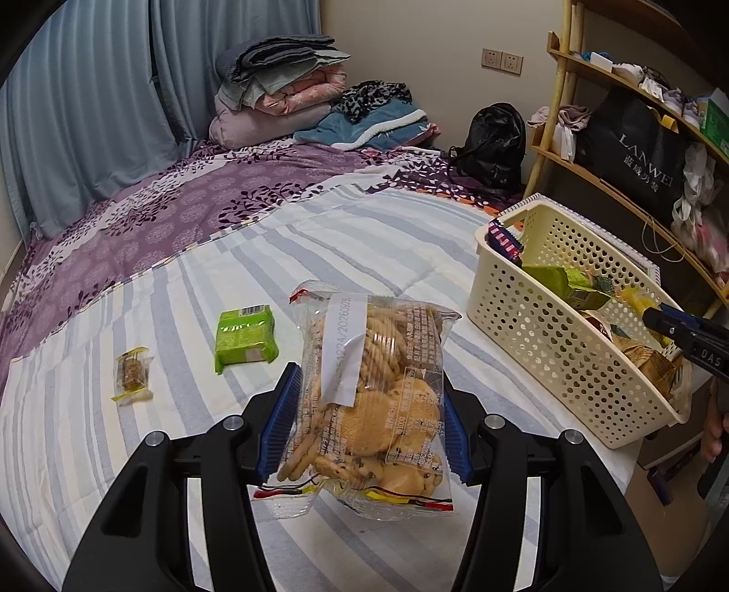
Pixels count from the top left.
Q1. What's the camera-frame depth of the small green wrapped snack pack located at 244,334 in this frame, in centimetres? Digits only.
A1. 26.7

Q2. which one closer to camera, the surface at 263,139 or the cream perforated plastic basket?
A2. cream perforated plastic basket

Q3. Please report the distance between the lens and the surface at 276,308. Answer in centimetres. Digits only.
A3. 32.6

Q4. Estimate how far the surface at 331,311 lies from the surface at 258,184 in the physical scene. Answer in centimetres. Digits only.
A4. 84.7

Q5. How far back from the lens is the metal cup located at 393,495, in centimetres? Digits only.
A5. metal cup not found

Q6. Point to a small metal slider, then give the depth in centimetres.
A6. small metal slider not visible

